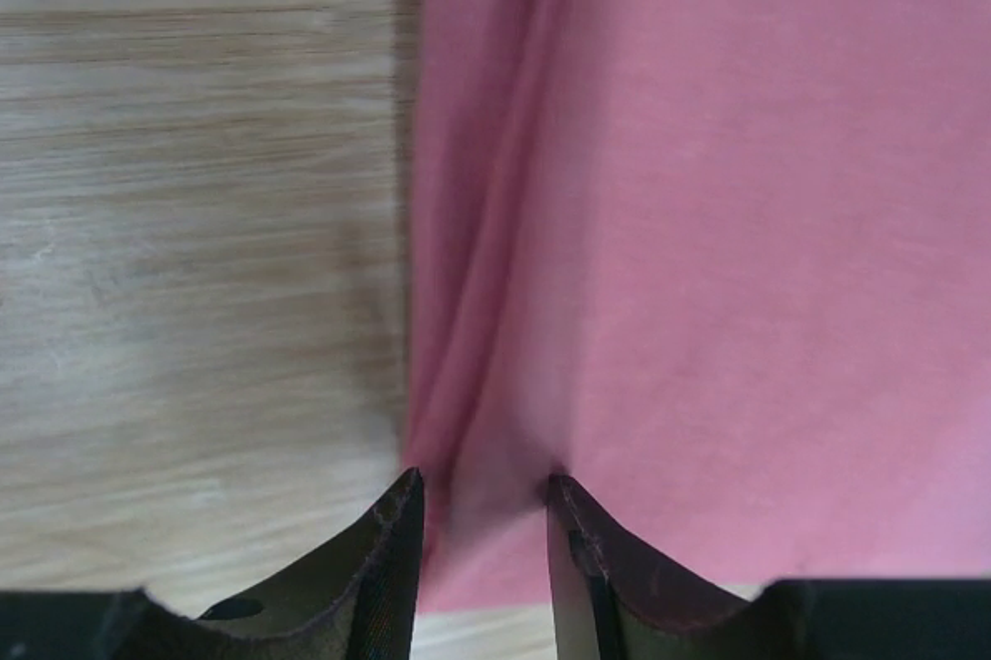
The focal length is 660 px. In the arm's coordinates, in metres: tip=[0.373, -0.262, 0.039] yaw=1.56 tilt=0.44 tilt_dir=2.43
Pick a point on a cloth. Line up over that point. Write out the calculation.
Cloth: at (725, 231)
Going straight down, the gripper lands at: (476, 455)
Gap right in the picture ≈ 0.057 m
Gap up in the picture ≈ 0.051 m
Picture right, in the arm's axes = (cos(yaw), sin(yaw)) = (cos(1.56), sin(1.56)) = (0.011, 1.000)
Picture up, in the arm's axes = (-sin(yaw), cos(yaw)) = (-1.000, 0.011)
Move = gap right × picture right + gap up × picture up = 0.057 × (0.011, 1.000) + 0.051 × (-1.000, 0.011) = (-0.050, 0.058) m
New position = tip + move = (0.373, -0.262) + (-0.050, 0.058) = (0.323, -0.204) m
Distance to move = √((-0.050)² + 0.058²) = 0.077 m
Lined up before moving (within 0.02 m)? 0.077 ≥ 0.02, so no
